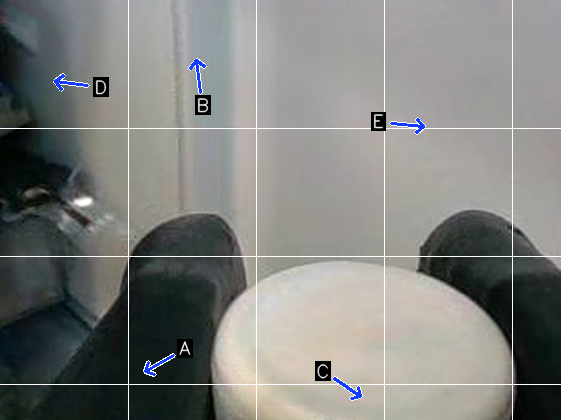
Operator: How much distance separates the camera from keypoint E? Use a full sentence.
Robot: The distance between the lens and keypoint E is 24.3 cm.
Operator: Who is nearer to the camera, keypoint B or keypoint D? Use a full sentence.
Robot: Comparing keypoint B and keypoint D, the smaller distance from the camera belongs to keypoint B.
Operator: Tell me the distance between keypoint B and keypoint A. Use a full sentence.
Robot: Between keypoint B and keypoint A, the distance is 29.5 cm.
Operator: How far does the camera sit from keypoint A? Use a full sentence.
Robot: By my estimate, keypoint A is 6.2 cm from the camera.
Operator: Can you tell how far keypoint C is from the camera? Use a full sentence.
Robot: Keypoint C sits 6.1 cm from the camera.
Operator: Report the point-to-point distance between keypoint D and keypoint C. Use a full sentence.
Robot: Measured in 3D, the distance from keypoint D to keypoint C is 45.4 cm.
